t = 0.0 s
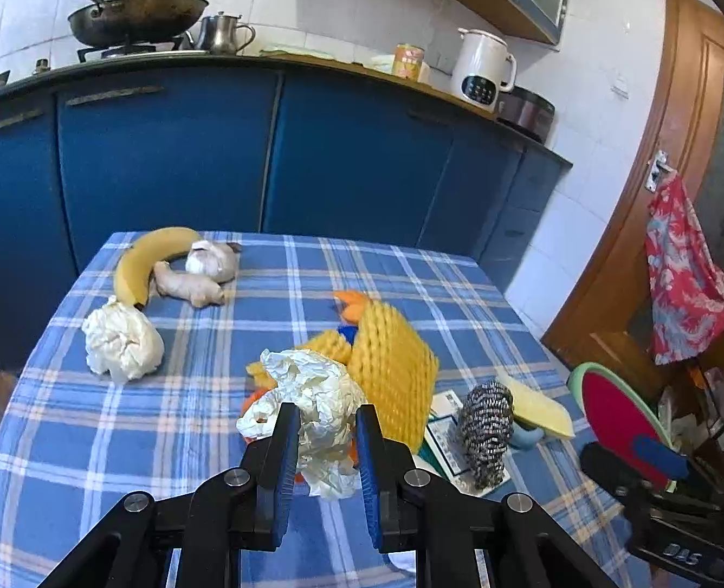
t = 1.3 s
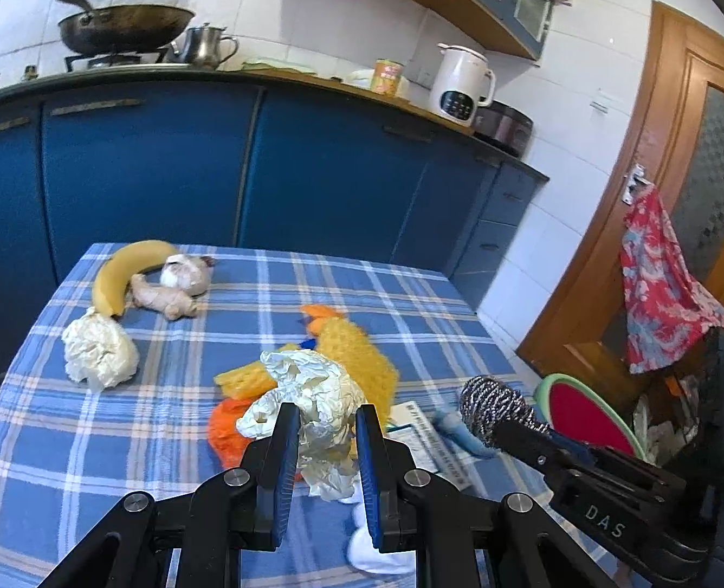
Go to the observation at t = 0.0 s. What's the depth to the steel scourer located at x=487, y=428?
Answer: 192 millimeters
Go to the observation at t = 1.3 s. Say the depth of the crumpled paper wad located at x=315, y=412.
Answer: 117 millimeters
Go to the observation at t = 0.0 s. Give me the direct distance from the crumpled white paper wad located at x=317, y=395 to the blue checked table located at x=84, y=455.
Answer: 178 millimeters
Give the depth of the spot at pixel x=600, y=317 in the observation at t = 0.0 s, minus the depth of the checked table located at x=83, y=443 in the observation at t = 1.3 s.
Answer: 999 millimeters
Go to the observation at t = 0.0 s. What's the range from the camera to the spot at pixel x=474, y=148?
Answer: 845 millimeters
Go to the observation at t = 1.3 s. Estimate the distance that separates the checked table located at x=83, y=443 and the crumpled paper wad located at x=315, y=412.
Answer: 191 millimeters
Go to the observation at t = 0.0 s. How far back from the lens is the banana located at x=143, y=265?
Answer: 283 millimeters
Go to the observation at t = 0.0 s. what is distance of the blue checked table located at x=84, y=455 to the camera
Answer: 143 millimeters
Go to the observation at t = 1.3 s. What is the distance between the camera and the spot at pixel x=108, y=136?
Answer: 373 millimeters
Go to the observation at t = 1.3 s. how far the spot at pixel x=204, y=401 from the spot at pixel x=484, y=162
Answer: 1048 millimeters
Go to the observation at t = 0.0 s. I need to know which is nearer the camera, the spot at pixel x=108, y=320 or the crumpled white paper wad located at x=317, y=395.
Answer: The crumpled white paper wad located at x=317, y=395
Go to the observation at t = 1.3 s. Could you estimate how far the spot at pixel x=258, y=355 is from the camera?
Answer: 289 millimeters
